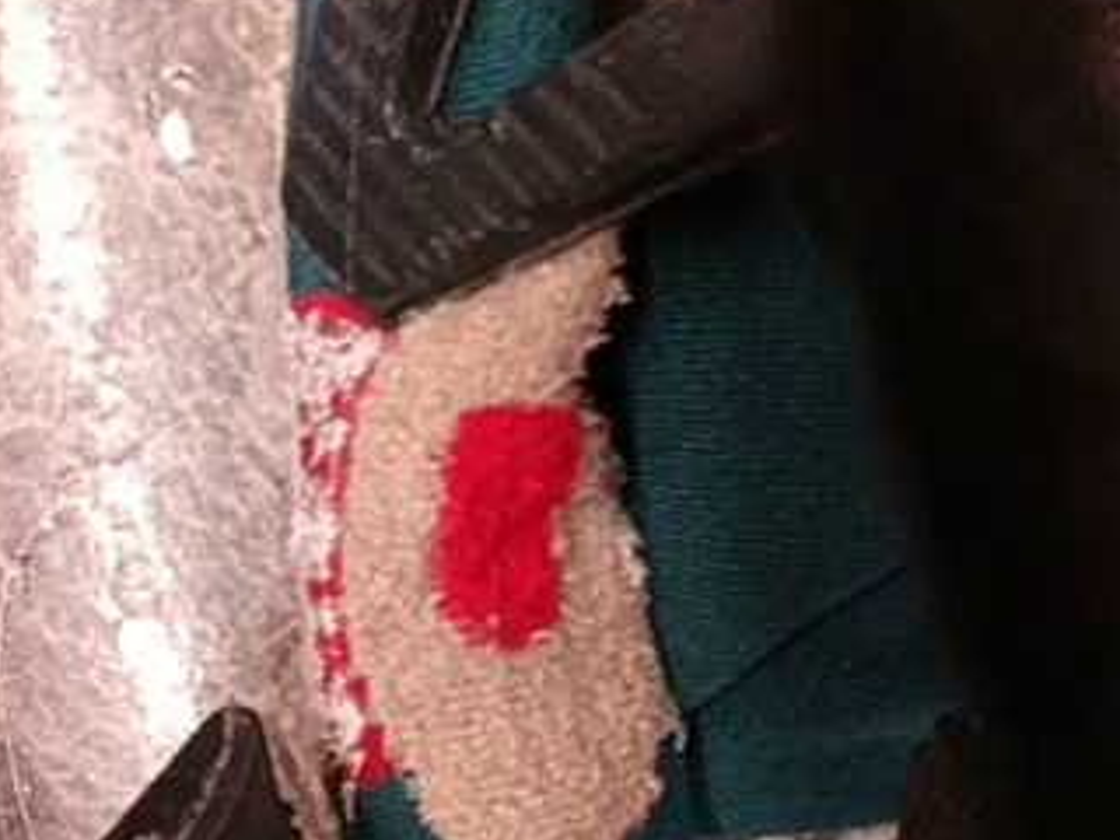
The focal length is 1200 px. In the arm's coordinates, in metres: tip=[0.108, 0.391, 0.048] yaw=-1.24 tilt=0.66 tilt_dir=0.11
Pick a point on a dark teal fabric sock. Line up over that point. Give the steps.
Dark teal fabric sock: at (785, 607)
Spot straight below the gripper: (584, 727)
Offset right in the image: about 0.020 m
Offset up in the image: about 0.007 m
Image right, in the arm's axes = (cos(yaw), sin(yaw)) = (cos(-1.24), sin(-1.24)) = (0.325, -0.946)
Image up, in the arm's axes = (-sin(yaw), cos(yaw)) = (0.946, 0.325)
Move = offset right * image right + offset up * image up = 0.020 * (0.325, -0.946) + 0.007 * (0.946, 0.325) = (0.013, -0.017) m
New position = tip + move = (0.108, 0.391) + (0.013, -0.017) = (0.121, 0.374) m
Length of the move = sqrt(0.013^2 + (-0.017)^2) = 0.021 m
Already lined up (within 0.02 m)? 0.021 >= 0.02, so no
